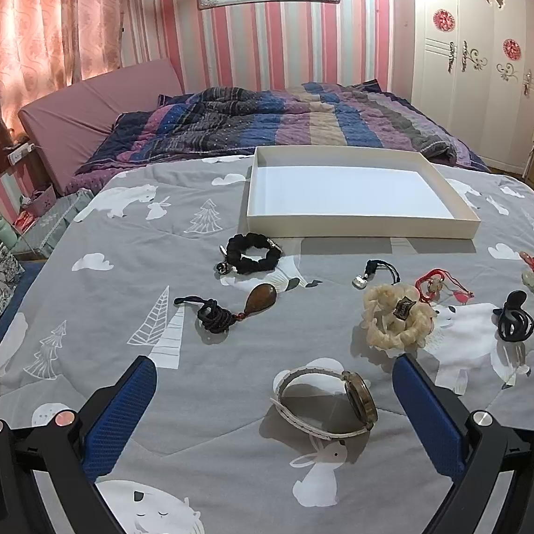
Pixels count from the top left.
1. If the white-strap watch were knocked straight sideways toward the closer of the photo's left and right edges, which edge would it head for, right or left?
Right
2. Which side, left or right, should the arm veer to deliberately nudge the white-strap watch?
Right
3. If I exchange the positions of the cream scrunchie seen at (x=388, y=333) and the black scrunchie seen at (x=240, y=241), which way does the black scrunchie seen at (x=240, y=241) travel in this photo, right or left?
Right
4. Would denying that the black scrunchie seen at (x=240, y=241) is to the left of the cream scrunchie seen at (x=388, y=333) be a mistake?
Yes
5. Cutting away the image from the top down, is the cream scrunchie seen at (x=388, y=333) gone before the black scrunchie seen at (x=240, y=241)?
No
